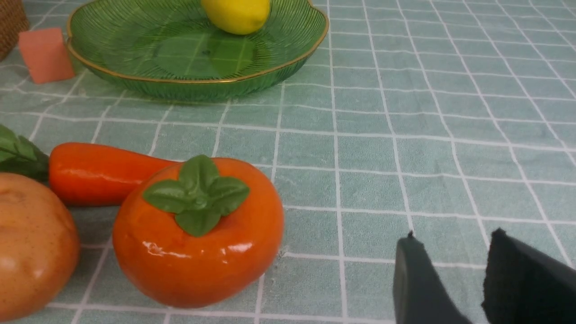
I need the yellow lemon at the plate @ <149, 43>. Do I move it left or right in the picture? left
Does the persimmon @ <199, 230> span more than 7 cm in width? yep
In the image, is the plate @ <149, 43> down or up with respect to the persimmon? up
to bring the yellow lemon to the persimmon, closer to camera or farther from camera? closer
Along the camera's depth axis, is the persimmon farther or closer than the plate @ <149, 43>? closer
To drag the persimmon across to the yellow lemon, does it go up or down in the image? up
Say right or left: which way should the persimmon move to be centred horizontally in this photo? right
